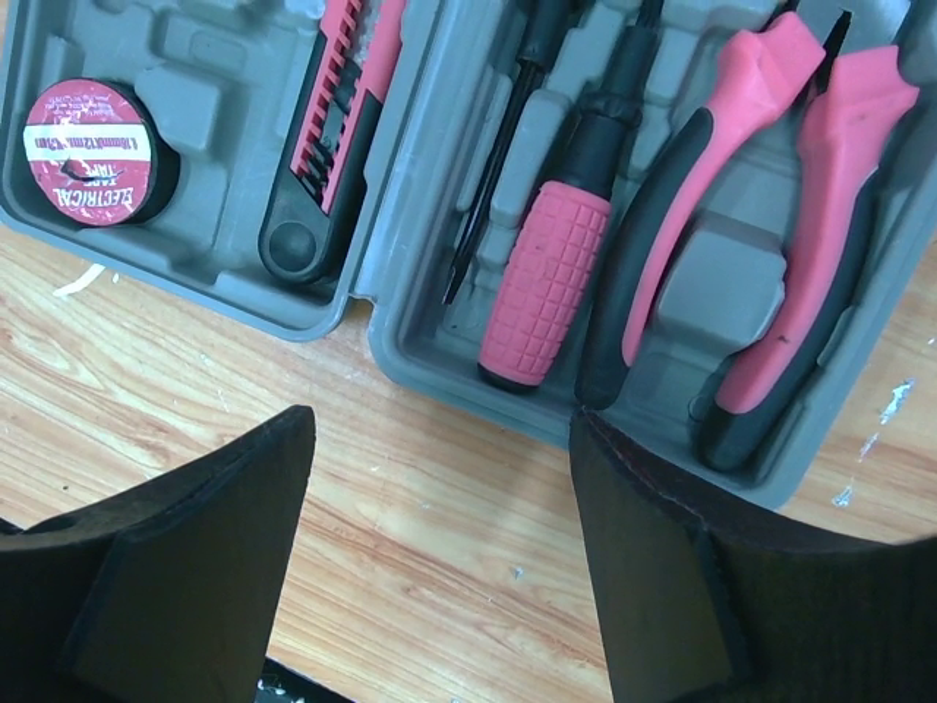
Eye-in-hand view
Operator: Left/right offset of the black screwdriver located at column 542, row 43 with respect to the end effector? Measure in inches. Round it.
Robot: Right 1 in.
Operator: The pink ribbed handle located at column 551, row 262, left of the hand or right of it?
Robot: Right.
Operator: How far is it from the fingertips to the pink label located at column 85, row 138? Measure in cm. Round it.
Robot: About 14 cm.
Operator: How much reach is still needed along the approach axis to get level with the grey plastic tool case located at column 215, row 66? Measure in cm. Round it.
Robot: About 9 cm.
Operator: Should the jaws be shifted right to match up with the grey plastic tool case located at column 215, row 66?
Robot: No.
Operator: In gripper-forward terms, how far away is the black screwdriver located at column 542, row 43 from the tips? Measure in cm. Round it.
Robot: About 7 cm.
